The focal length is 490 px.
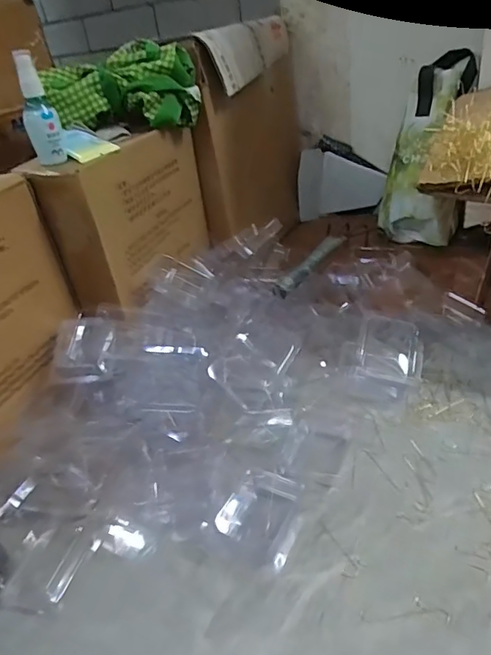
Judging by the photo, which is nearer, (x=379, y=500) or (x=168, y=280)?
(x=379, y=500)

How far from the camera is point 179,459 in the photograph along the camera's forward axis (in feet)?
1.69

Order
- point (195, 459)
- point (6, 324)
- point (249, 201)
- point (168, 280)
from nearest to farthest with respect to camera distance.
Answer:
point (195, 459) → point (6, 324) → point (168, 280) → point (249, 201)

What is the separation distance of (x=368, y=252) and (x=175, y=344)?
452 mm

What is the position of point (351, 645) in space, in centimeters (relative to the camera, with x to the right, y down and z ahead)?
(7.7, 23.2, 36.2)

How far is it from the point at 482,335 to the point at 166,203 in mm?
477

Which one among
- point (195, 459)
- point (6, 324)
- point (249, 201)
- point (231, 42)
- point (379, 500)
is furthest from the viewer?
point (249, 201)

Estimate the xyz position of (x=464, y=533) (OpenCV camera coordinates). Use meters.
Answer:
(0.186, 0.175, 0.421)

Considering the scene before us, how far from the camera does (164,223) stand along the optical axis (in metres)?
0.74

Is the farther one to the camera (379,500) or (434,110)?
(434,110)

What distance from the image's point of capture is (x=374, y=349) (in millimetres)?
681

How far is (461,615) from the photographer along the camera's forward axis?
0.37 metres

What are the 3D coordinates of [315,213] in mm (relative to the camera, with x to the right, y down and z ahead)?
(153, -250, 1084)

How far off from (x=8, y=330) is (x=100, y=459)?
192 millimetres

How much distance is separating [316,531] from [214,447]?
14.0 cm

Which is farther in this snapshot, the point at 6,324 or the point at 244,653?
the point at 6,324

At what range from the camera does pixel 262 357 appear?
0.59 meters

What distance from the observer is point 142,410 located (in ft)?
1.94

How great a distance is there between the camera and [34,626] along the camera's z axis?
41.5cm

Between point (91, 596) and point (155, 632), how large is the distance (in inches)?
2.70

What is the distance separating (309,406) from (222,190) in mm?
421

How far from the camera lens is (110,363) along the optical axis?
2.021 feet

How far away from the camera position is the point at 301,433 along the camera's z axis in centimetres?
54.2
